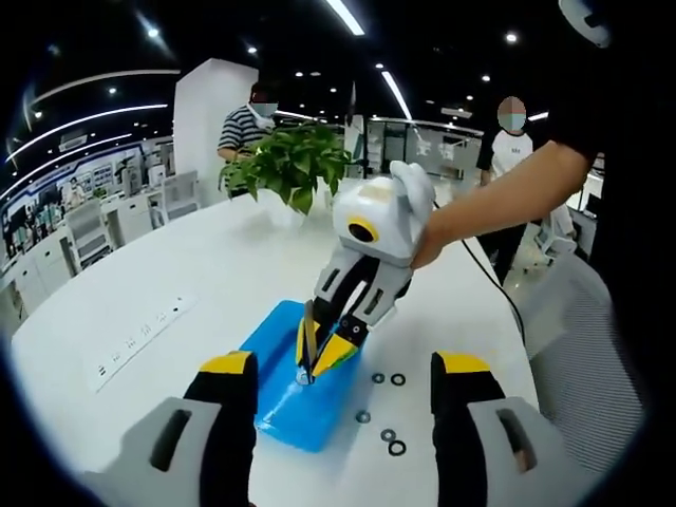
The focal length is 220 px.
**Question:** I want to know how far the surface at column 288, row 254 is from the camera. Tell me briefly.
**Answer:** The surface at column 288, row 254 sits 52.9 centimetres from the camera.

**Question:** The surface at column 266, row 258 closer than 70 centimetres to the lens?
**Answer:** yep

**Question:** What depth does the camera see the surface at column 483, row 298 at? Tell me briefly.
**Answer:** The camera is separated from the surface at column 483, row 298 by 37.5 centimetres.

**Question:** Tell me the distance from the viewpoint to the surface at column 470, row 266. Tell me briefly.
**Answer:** The depth of the surface at column 470, row 266 is 48.8 centimetres.

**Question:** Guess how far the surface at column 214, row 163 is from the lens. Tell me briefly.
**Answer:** The z-distance from the camera to the surface at column 214, row 163 is 259.5 centimetres.

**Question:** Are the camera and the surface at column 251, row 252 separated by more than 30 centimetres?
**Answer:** yep

